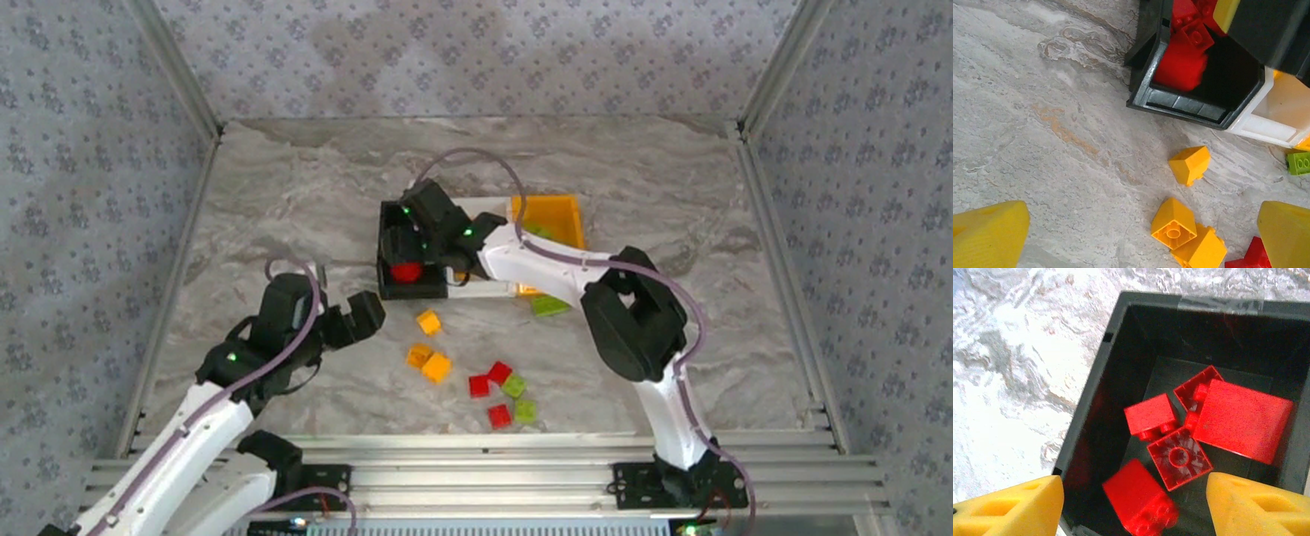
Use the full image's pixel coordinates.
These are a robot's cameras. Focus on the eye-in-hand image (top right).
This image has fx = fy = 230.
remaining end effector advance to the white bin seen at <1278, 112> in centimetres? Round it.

23 centimeters

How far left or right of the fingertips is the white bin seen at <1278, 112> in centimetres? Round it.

19 centimeters right

